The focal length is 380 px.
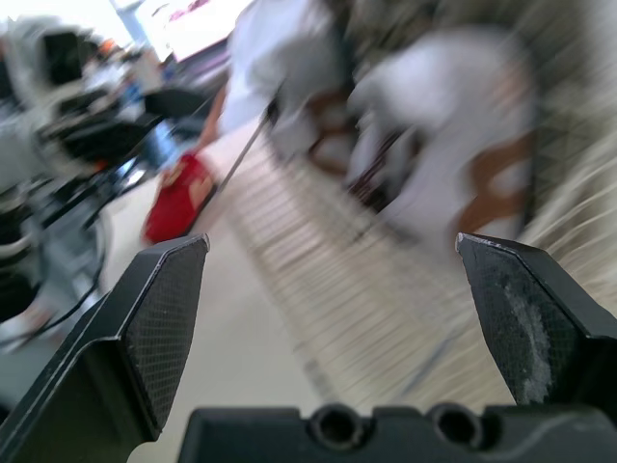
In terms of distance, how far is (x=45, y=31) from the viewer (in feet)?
0.918

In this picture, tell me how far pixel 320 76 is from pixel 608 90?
0.145 meters

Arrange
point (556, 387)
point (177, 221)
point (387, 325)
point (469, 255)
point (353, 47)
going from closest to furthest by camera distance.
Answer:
point (556, 387) → point (469, 255) → point (353, 47) → point (387, 325) → point (177, 221)

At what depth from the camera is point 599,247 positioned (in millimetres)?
152

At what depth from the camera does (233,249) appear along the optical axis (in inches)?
18.47

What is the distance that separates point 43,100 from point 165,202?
0.833ft

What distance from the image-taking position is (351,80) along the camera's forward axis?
0.756ft

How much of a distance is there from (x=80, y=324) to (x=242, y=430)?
35mm

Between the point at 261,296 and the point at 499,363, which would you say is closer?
the point at 499,363

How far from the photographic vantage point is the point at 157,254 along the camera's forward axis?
7.8 centimetres

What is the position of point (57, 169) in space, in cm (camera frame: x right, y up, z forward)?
(-19.9, 4.9, 29.6)

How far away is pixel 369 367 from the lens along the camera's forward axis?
0.950 ft

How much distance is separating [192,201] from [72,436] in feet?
1.625

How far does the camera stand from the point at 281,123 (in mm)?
237

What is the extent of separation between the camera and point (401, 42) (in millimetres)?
206

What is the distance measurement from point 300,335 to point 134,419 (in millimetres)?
277

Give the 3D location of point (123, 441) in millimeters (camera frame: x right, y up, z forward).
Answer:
(-32, -37, 64)

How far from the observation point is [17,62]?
0.284 meters

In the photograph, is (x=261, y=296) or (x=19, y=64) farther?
(x=261, y=296)

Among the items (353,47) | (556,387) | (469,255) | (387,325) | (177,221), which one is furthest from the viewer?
(177,221)

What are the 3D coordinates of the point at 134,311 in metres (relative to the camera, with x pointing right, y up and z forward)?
(-0.030, -0.014, 0.064)

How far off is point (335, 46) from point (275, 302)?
0.797ft
